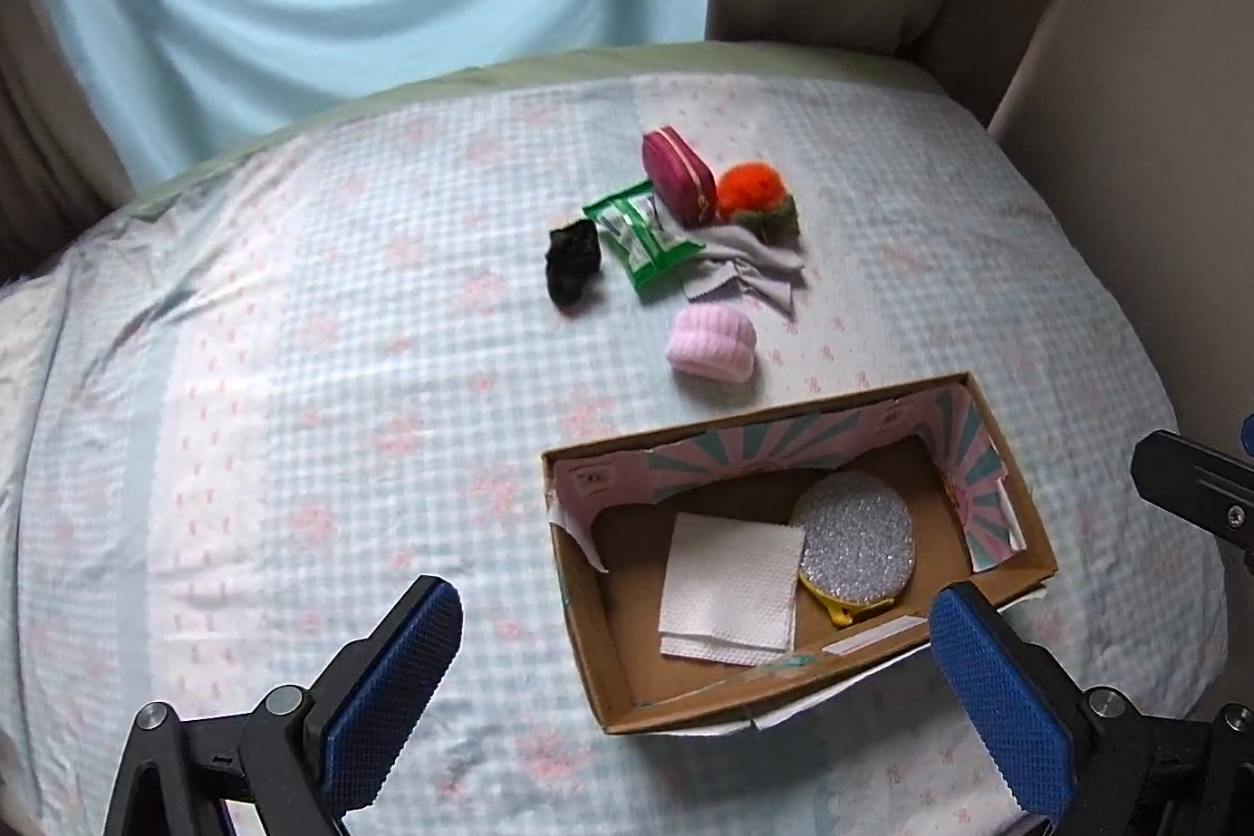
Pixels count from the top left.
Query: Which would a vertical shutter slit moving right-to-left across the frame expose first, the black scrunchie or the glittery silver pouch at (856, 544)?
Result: the glittery silver pouch
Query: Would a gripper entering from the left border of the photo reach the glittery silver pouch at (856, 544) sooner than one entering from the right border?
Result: no
